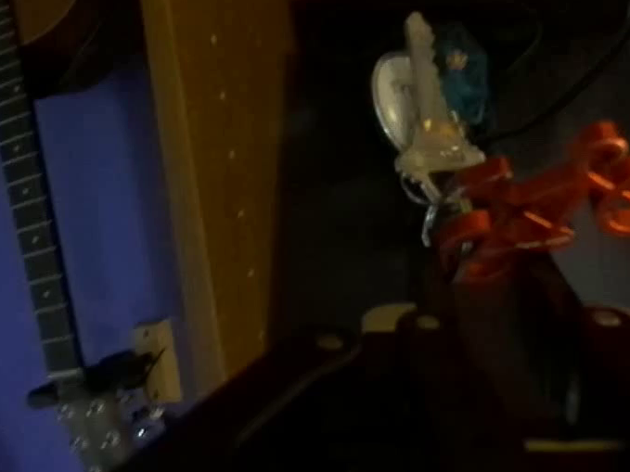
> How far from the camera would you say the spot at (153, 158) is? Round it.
Somewhere near 0.83 m.
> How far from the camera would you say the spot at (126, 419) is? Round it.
Somewhere near 0.76 m.
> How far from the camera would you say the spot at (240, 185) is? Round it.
Somewhere near 0.36 m.
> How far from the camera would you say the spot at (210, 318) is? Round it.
Somewhere near 0.32 m.
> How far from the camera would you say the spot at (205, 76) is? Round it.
Somewhere near 0.35 m.
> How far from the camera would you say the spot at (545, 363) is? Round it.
Somewhere near 0.14 m.
